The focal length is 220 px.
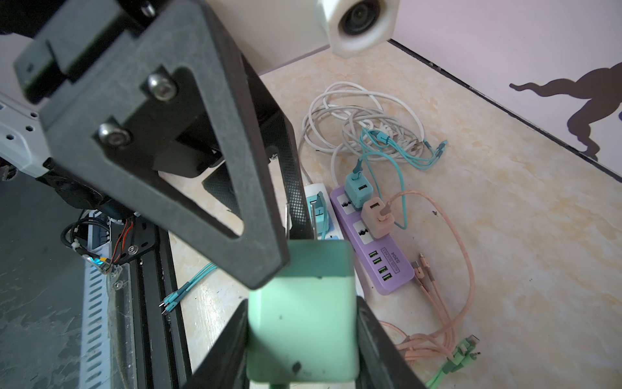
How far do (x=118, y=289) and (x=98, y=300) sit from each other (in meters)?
0.03

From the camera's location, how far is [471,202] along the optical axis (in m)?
0.36

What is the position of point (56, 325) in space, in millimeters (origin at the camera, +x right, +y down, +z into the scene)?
(-358, 192, 317)

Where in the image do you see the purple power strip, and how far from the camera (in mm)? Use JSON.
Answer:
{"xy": [376, 249], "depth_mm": 306}

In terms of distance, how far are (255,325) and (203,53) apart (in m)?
0.08

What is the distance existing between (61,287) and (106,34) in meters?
0.47

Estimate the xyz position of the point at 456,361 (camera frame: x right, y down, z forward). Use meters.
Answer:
(0.167, 0.179, 0.235)

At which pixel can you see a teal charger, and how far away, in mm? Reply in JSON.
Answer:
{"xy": [358, 192], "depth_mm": 307}

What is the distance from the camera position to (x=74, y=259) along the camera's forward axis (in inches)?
14.58

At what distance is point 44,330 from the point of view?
0.31 m

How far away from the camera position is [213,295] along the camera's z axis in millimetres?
324

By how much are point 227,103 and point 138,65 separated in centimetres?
2.7

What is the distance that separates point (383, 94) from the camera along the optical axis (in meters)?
0.51

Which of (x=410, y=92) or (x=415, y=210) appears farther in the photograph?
(x=410, y=92)

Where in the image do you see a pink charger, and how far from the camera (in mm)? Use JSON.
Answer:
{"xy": [376, 216], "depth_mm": 284}

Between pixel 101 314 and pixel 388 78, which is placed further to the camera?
pixel 388 78

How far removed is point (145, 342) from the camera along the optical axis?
0.30m

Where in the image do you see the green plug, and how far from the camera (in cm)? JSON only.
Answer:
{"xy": [301, 310], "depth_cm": 7.8}

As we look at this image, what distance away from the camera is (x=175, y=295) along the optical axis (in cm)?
31.7

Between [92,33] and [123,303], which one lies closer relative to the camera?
[92,33]

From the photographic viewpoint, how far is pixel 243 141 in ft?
0.21
